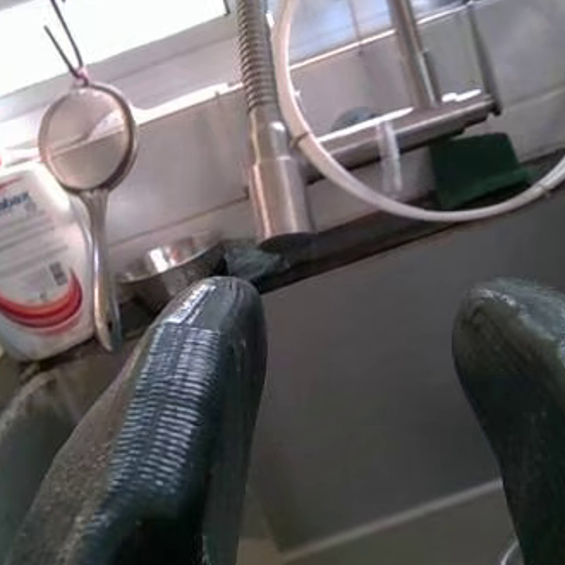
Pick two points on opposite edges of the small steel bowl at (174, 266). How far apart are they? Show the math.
True size ≈ 8.0 cm
Edge pixels: (127, 298), (218, 237)
Size in pixels = √((218 - 127)² + (298 - 237)²) = 110 px
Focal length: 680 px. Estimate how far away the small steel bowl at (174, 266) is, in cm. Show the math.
Distance = focal length · true size / size in pixels = 680 · 8.0 / 110 = 49.5 cm
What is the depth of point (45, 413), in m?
0.461
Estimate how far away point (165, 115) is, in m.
0.507
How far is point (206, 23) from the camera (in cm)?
55.4
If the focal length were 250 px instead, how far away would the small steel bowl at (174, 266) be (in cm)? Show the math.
Distance = focal length · true size / size in pixels = 250 · 8.0 / 110 = 18.2 cm
